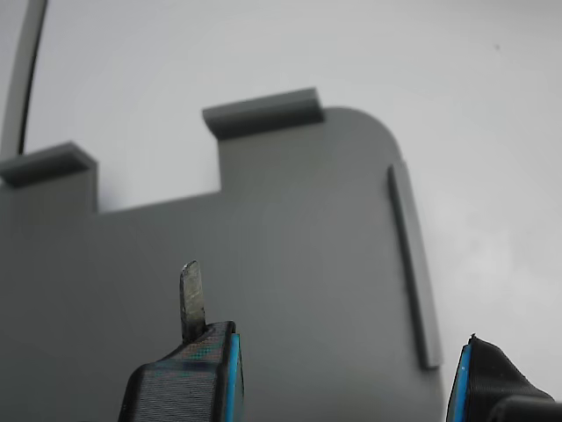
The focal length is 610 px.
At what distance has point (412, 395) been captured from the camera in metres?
0.234

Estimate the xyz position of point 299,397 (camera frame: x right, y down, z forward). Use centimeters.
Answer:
(0.3, 7.3, 24.6)

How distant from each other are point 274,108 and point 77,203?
4.43 inches

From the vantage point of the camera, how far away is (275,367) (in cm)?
25.2

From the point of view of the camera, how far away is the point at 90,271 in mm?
280

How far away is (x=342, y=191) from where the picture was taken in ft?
0.867

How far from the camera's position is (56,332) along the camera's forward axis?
274 millimetres

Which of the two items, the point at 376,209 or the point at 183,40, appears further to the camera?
the point at 183,40

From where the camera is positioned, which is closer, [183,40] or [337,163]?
[337,163]

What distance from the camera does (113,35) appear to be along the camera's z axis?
0.381 metres

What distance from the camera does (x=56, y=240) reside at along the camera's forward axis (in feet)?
0.946

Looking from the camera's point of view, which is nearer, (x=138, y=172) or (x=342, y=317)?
(x=342, y=317)

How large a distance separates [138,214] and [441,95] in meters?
0.174

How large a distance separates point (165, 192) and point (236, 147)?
0.072m

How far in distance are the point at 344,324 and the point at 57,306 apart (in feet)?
0.462

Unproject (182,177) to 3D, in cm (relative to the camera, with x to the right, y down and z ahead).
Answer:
(-6.1, -2.7, 33.6)

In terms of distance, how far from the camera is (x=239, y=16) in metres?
0.363

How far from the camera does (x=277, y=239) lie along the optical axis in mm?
266

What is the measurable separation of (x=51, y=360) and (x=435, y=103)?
9.57 inches

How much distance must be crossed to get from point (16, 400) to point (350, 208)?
0.193 meters

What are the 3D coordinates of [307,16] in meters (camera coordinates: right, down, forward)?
(0.010, -0.128, 0.353)
